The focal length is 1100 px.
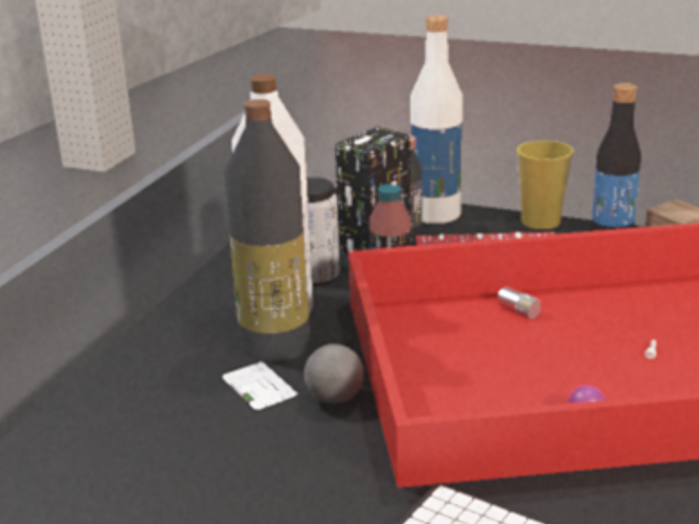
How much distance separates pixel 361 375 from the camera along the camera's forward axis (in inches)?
48.24

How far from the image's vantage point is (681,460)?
1131mm

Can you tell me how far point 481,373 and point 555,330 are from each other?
0.14 m

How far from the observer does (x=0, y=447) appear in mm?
1186

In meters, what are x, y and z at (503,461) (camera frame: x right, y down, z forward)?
(0.155, 0.202, 1.106)

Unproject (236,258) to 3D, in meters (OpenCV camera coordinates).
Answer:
(-0.132, -0.004, 1.290)

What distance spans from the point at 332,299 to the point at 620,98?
47.0cm

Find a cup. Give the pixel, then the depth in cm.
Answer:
(543,180), 160.9 cm

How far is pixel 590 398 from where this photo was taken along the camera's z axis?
1.17m

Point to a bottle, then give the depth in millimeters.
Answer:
(267,240), 1261 millimeters

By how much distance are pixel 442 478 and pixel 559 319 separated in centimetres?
36.8

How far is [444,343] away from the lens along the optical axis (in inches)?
53.28

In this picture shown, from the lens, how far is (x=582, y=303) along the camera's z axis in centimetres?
143.3

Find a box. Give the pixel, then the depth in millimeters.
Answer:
(363, 179), 1516 millimeters

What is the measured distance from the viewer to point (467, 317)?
4.621ft

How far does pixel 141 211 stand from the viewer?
60.51 inches
